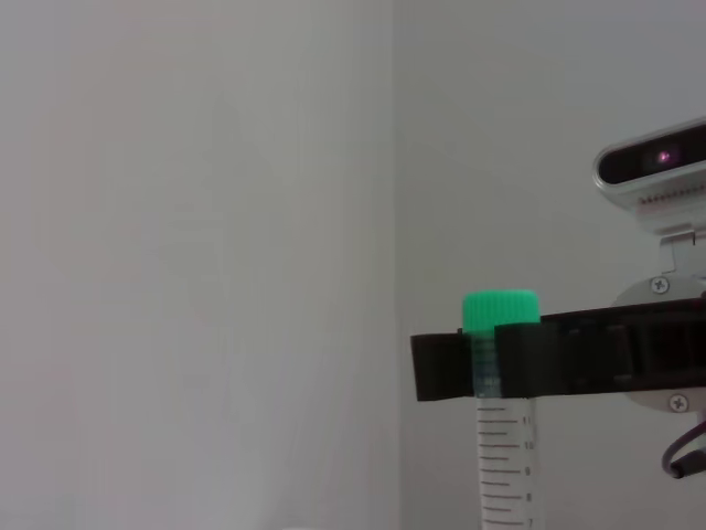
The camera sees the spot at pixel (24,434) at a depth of 34 centimetres.
